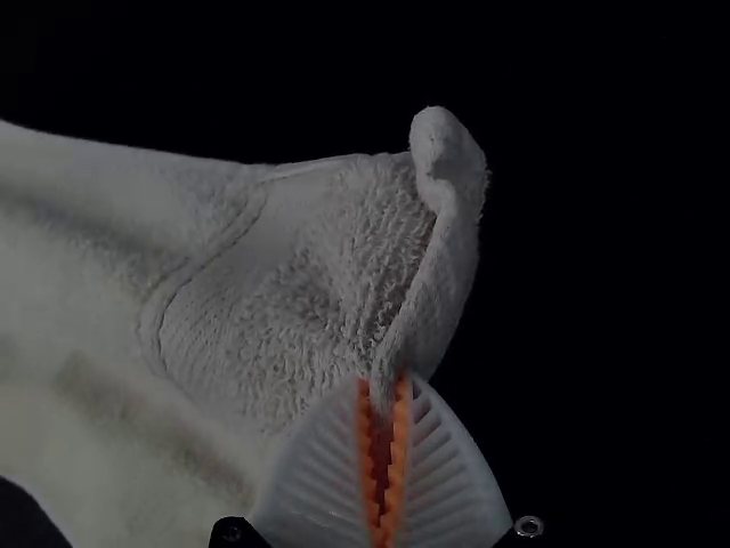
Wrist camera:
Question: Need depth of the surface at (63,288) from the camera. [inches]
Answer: Close to 6.8 in.

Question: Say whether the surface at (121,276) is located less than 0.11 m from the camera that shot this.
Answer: no

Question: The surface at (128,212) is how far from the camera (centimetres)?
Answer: Its depth is about 17.4 cm.

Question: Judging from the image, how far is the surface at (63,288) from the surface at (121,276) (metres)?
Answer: Roughly 0.024 m in a straight line.

